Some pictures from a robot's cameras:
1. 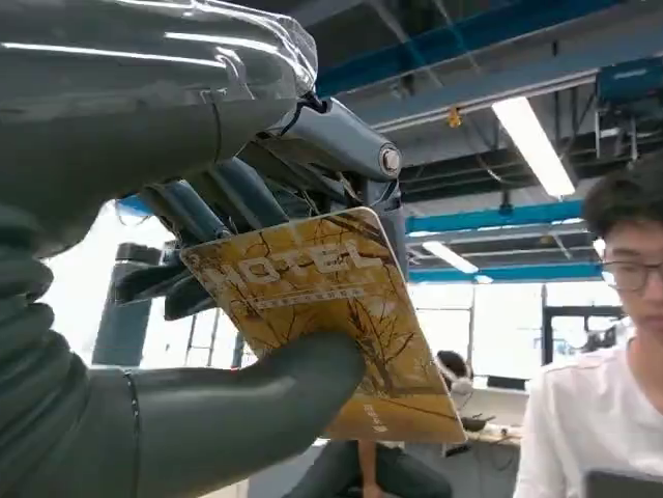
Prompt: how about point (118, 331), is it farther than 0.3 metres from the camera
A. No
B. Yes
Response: B. Yes

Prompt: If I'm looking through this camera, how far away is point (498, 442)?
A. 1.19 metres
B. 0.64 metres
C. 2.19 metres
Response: C. 2.19 metres

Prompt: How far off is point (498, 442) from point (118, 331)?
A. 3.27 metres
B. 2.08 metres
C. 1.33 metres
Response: B. 2.08 metres

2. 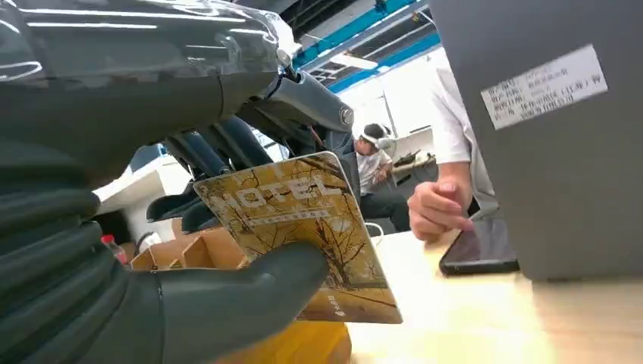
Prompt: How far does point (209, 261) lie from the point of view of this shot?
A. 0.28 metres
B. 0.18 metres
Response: A. 0.28 metres

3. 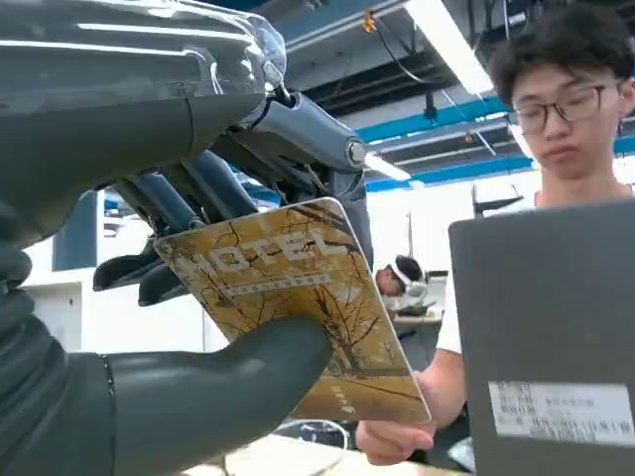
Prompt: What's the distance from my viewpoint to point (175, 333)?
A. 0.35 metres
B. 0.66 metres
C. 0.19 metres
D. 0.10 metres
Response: B. 0.66 metres

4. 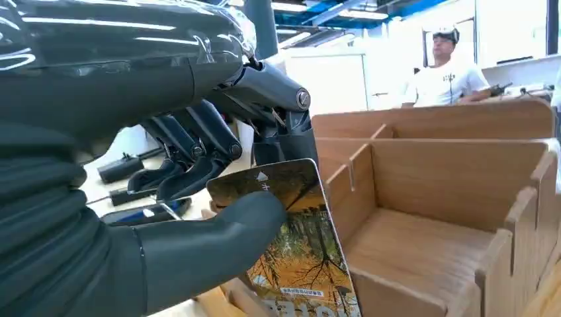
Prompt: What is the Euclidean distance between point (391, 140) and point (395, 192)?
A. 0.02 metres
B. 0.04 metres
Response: B. 0.04 metres

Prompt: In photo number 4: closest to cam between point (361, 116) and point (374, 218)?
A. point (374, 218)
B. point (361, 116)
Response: A. point (374, 218)

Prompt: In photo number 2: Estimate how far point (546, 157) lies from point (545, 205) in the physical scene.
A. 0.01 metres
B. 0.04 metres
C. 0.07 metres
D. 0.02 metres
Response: B. 0.04 metres

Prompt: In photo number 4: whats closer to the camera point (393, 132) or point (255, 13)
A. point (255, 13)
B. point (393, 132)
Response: B. point (393, 132)

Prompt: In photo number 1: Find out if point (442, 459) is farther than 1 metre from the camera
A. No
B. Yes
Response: B. Yes

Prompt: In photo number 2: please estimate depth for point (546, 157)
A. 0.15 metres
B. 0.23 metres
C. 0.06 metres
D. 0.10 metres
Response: B. 0.23 metres

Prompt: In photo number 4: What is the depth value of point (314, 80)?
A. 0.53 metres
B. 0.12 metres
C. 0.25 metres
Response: A. 0.53 metres

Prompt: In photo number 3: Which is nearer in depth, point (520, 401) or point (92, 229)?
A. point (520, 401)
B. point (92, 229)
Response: A. point (520, 401)

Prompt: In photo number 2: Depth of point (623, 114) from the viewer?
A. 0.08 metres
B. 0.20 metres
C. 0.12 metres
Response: B. 0.20 metres

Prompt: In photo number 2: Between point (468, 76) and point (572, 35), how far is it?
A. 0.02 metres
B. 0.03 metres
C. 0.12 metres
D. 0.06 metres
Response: D. 0.06 metres

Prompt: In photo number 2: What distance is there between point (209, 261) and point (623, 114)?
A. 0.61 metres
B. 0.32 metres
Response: B. 0.32 metres

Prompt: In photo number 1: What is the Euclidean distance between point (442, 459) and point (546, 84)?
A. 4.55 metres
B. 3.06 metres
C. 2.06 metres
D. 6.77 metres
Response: C. 2.06 metres

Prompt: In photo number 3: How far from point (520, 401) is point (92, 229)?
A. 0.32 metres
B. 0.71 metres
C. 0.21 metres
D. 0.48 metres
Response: B. 0.71 metres

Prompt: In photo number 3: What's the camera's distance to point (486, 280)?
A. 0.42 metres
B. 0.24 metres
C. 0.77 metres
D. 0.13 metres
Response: B. 0.24 metres

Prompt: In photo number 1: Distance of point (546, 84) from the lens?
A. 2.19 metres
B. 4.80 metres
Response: A. 2.19 metres

